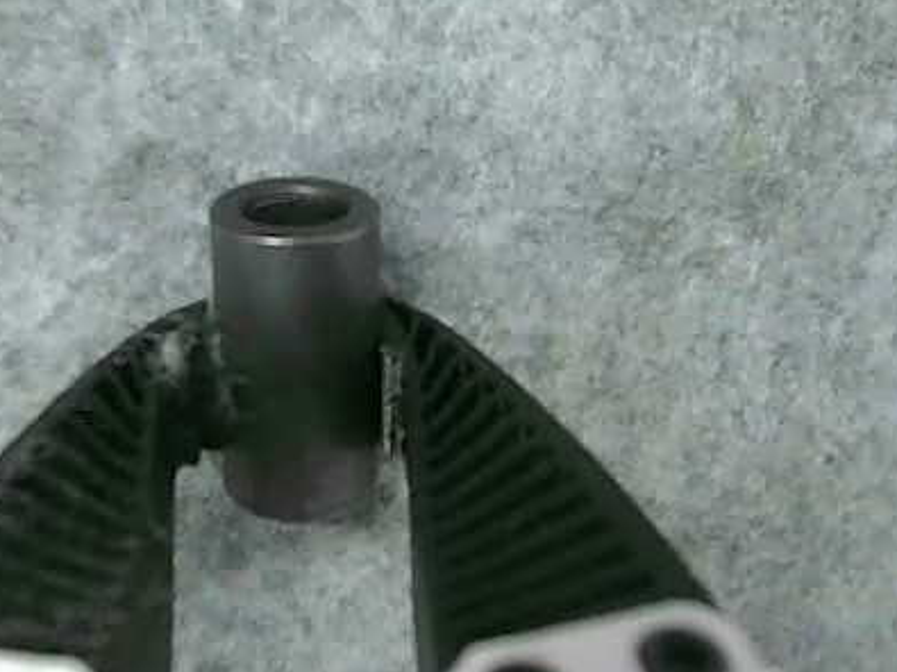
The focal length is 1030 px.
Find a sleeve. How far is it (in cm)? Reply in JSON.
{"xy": [298, 287], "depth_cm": 10.6}
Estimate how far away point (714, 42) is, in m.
0.134
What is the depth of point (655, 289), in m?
0.135
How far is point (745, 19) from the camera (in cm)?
13.5
